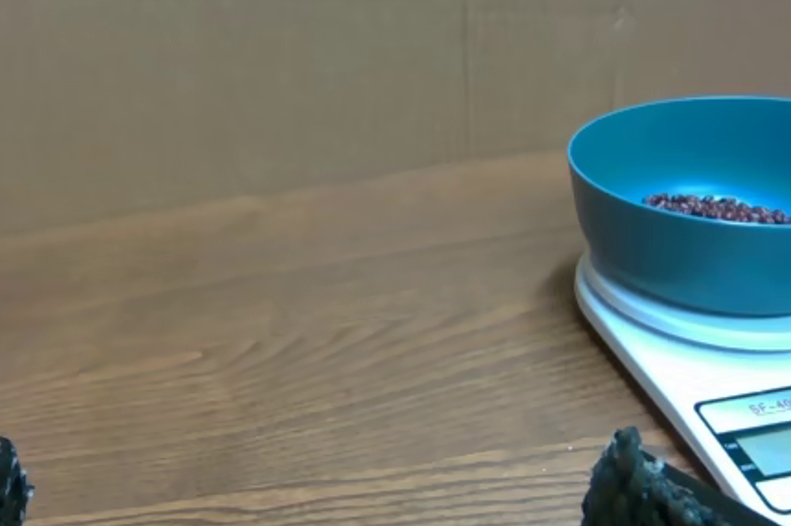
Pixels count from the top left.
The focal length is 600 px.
Query: Would you say the white scale seen at (x=775, y=388) is left or right of the gripper?
Result: Right
Query: Determine the axial distance between the fingertips and the white scale seen at (x=775, y=388). Report lengths in m. A rough figure will do.
Result: About 0.15 m
